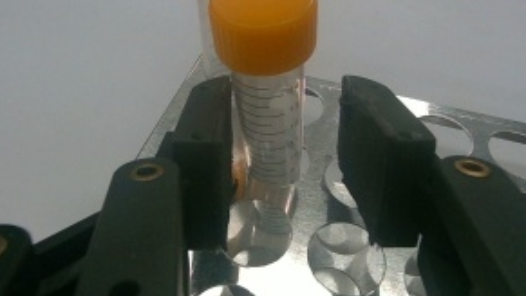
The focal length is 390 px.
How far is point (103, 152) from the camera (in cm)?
20.7
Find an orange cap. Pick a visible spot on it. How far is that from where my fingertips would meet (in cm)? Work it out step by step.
Where the fingertips would meet: pixel (289, 136), depth ~ 11.2 cm
Orange cap: pixel (263, 9), depth ~ 7.1 cm
Forward = object depth - fingertip depth = 7.1 - 11.2 = -4.1 cm
Right of the fingertips ~ -0.8 cm
Down from the fingertips ~ -2.5 cm
Distance = sqrt(forward**2 + right**2 + down**2) = sqrt((-4.1)**2 + (-0.8)**2 + (-2.5)**2) = 4.9 cm
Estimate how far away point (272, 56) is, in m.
0.073
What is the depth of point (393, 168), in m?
0.073
